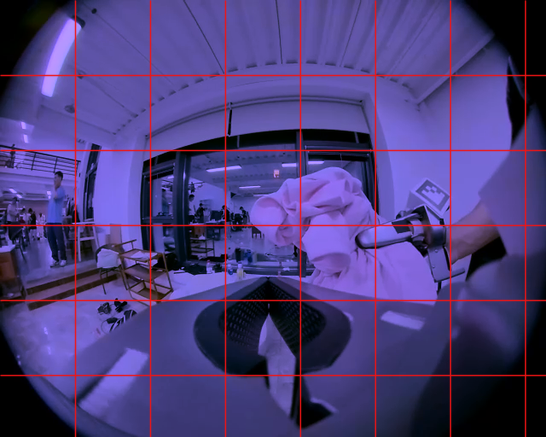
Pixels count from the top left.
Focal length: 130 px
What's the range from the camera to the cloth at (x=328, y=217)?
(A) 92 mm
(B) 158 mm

B

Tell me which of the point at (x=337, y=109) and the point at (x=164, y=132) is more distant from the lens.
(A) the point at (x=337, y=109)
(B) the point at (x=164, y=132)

B

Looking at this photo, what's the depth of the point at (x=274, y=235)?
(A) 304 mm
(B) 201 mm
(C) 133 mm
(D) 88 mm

B

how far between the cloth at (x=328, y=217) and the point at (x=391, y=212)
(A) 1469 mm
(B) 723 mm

A

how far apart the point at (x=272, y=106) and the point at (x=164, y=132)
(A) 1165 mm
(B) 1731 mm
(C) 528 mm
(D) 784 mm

B

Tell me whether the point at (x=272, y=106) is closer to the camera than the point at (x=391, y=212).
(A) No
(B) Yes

A

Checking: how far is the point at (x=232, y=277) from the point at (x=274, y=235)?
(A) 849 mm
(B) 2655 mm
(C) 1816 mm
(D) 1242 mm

D

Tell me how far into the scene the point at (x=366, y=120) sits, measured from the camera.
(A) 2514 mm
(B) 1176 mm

B

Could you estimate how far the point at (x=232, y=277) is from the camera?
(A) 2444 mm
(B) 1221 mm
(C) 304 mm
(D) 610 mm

B

